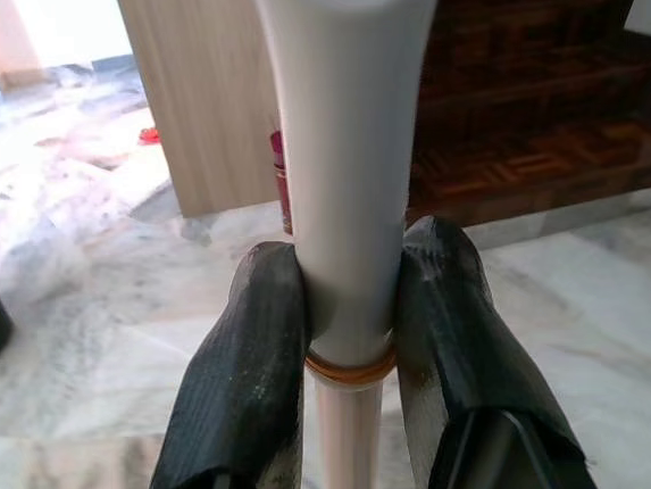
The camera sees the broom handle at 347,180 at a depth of 0.070 meters.
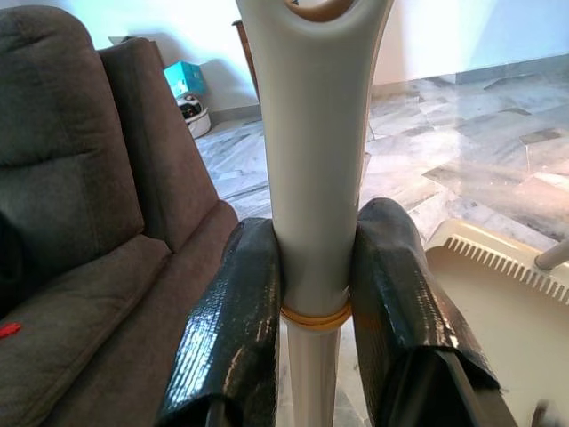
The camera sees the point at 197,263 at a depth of 0.715 meters.
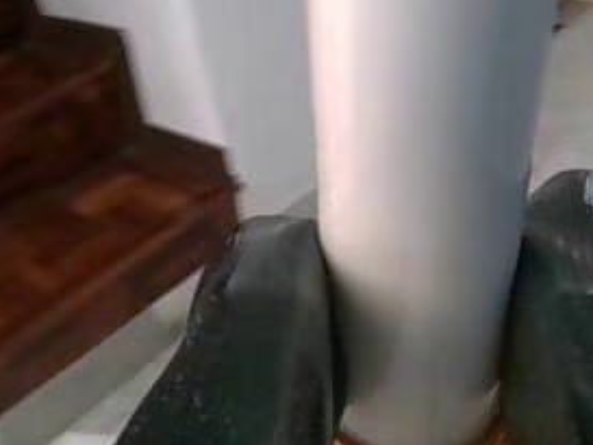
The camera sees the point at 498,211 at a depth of 0.079 meters.
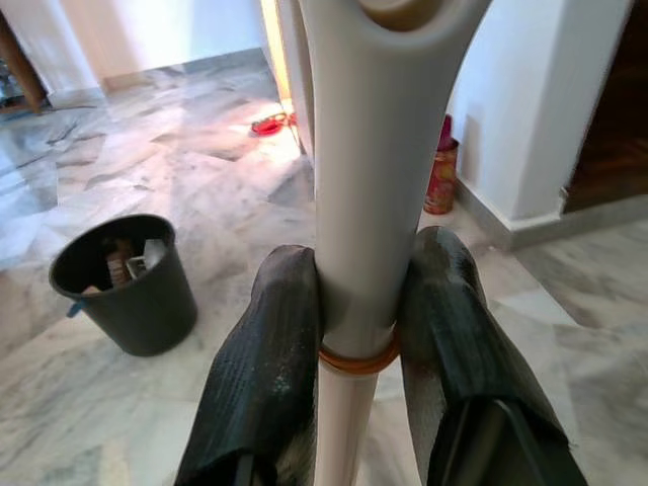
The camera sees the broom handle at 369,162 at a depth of 0.066 meters.
